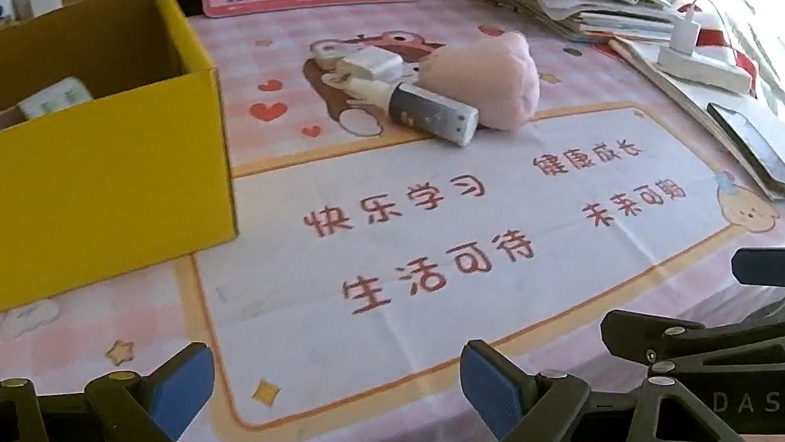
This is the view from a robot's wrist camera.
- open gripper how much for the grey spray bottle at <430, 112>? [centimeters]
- That'd be about 3 centimeters.
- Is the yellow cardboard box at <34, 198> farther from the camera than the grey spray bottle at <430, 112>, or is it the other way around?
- The grey spray bottle is the farther one.
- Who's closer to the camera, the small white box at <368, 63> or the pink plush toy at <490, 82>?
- The pink plush toy is closer to the camera.
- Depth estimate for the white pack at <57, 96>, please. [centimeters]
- About 28 centimeters.
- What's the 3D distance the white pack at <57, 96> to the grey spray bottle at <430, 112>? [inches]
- roughly 11 inches
